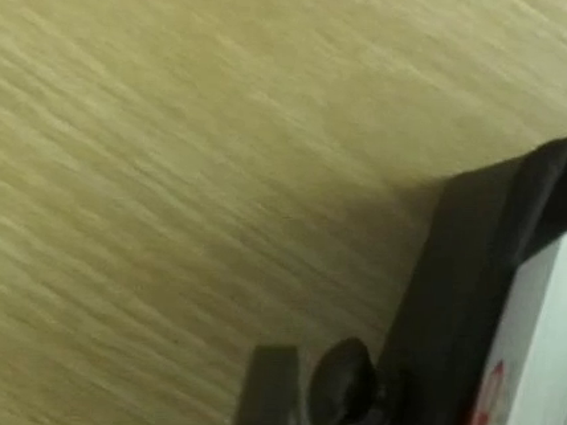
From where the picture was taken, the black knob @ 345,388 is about 21.2 cm away.
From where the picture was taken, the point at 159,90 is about 25.2 cm away.
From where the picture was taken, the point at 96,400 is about 24.0 cm away.
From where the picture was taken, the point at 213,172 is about 25.2 cm away.
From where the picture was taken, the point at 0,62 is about 24.5 cm away.
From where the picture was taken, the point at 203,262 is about 24.9 cm away.
